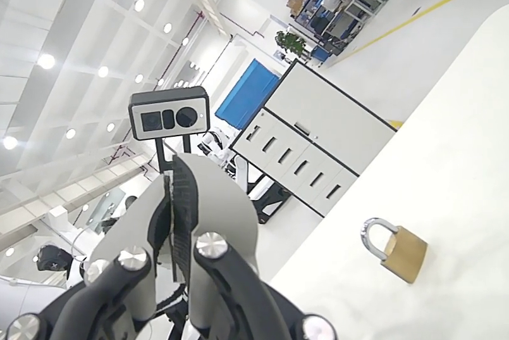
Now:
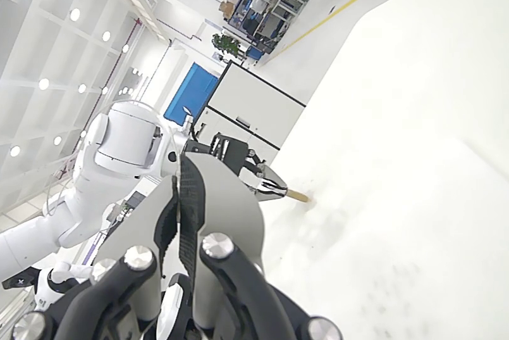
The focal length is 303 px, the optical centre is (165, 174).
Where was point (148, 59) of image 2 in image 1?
[207, 53]
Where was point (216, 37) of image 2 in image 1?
[280, 34]
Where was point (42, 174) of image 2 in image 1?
[93, 158]
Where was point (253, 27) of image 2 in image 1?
[322, 26]
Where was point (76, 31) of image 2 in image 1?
[139, 22]
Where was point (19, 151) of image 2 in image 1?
[74, 134]
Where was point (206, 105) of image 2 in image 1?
[262, 106]
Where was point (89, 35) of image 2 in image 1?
[151, 26]
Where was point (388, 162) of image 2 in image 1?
out of view
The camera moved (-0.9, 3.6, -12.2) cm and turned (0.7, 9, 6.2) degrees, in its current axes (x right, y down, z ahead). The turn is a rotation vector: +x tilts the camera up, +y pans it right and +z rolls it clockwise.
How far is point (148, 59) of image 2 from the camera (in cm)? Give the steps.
Same point in image 1: (207, 53)
Lens distortion: small
Corrected for the turn = (207, 53) rotated by (-0.7, -9, -6.2) degrees = (146, 57)
Disparity in x = 146 - 148 = -2 px, too small to triangulate
Estimated depth ≈ 741.9 cm
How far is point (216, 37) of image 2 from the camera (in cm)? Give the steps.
Same point in image 1: (280, 34)
Lens distortion: small
Corrected for the turn = (280, 34) rotated by (-0.7, -9, -6.2) degrees = (213, 36)
Disparity in x = 213 - 216 = -3 px, too small to triangulate
Estimated depth ≈ 687.7 cm
